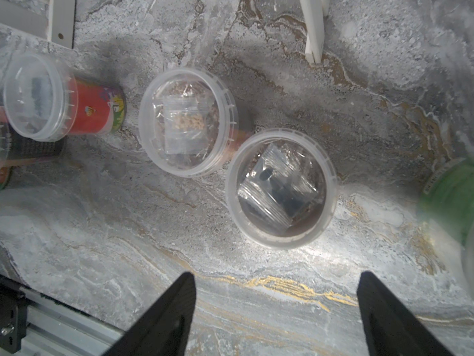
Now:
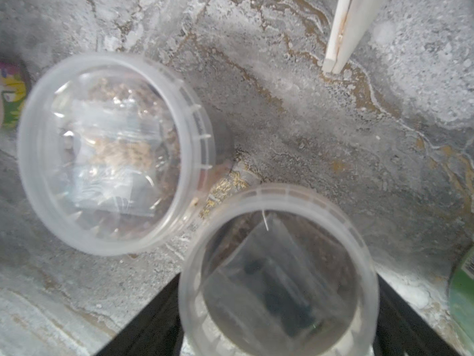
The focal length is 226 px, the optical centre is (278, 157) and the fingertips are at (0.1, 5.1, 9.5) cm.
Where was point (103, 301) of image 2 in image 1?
[175, 240]
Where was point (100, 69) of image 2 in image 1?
[175, 77]
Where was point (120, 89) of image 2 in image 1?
[185, 87]
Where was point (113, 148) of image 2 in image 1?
[184, 119]
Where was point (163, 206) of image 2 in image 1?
[210, 146]
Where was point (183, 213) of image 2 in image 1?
[221, 150]
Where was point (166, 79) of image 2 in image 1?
[209, 76]
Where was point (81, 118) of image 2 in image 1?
[167, 105]
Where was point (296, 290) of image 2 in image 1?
[291, 187]
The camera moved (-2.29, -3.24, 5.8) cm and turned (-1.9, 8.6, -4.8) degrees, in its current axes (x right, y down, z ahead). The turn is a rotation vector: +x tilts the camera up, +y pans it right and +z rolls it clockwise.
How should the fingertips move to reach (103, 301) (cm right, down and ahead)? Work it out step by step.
In image 1: (175, 240)
Lens distortion: small
With the camera's turn undone = (175, 240) rotated by (1.9, -8.6, 4.8) degrees = (125, 227)
Parallax in y = 227 - 301 = -74 px
Pixels from centre = 227 - 157 = 70 px
Depth = (focal length * move down - pixels from centre * move ahead) / parallax = (226 * (-3.24) - 70 * 5.8) / (-74) = (-732.24 - 406) / (-74) = -1138.24 / (-74) = 15.4 cm
Right of the camera: about -12.0 cm
Down from the camera: about 9.2 cm
From the fingertips = (right, down, depth) - fingertips = (-12.0, 9.2, 15.4) - (0.1, 5.1, 9.5) = (-12.1, 4.1, 5.9) cm
Is that point where the fingertips would close? no
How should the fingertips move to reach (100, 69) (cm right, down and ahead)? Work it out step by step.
In image 1: (175, 77)
Lens distortion: small
With the camera's turn undone = (175, 77) rotated by (1.9, -8.6, 4.8) degrees = (137, 51)
Parallax in x = 137 - 100 = 37 px
Pixels from centre = 137 - 278 = -141 px
Depth = (focal length * move right - pixels from centre * move ahead) / parallax = (226 * (-2.29) - (-141) * 5.8) / 37 = (-517.54 - (-817.8)) / 37 = 300.26 / 37 = 8.1 cm
Right of the camera: about -6.4 cm
Down from the camera: about -3.0 cm
From the fingertips = (right, down, depth) - fingertips = (-6.4, -3.0, 8.1) - (0.1, 5.1, 9.5) = (-6.5, -8.1, -1.4) cm
Is that point where the fingertips would close? no
